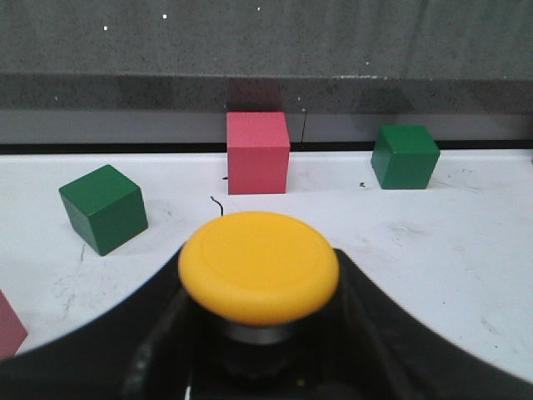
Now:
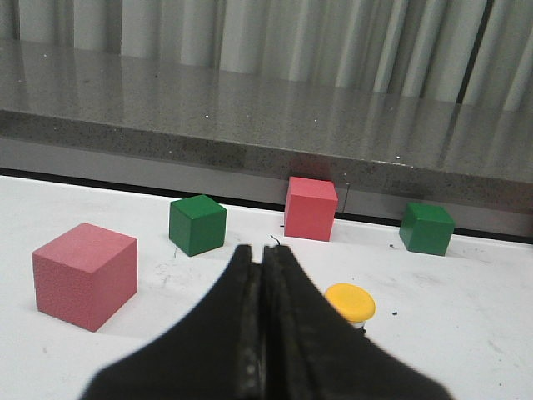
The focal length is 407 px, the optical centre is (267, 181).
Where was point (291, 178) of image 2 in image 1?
[229, 116]
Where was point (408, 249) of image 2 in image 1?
[382, 187]
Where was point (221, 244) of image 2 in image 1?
[145, 227]
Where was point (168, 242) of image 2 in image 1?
[73, 236]
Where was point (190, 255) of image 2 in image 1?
[102, 254]
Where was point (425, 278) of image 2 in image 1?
[404, 230]
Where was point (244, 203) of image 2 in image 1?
[176, 149]
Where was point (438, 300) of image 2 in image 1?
[420, 263]
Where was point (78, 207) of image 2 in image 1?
out of view
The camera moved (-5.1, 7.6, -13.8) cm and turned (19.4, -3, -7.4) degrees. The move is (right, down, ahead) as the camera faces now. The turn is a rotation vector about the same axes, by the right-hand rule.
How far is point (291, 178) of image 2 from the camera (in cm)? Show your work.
Same point in image 1: (229, 116)
Lens distortion: small
With the camera's turn undone = (229, 116) rotated by (-19.4, 3, 7.4) degrees = (250, 252)
Disparity in y = 252 - 178 = 74 px
Pixels from centre = 252 - 181 = 71 px
Depth = (focal length × move down - pixels from centre × move ahead) / disparity = (407 × 7.6 - 71 × (-13.8)) / 74 = (3093.2 - (-979.8)) / 74 = 4073 / 74 = 55.0 cm
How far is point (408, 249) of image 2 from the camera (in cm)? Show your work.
Same point in image 1: (382, 187)
Lens distortion: small
With the camera's turn undone = (382, 187) rotated by (-19.4, 3, 7.4) degrees = (404, 350)
Disparity in y = 350 - 249 = 101 px
Pixels from centre = 350 - 181 = 169 px
Depth = (focal length × move down - pixels from centre × move ahead) / disparity = (407 × 7.6 - 169 × (-13.8)) / 101 = (3093.2 - (-2332.2)) / 101 = 5425.4 / 101 = 53.7 cm
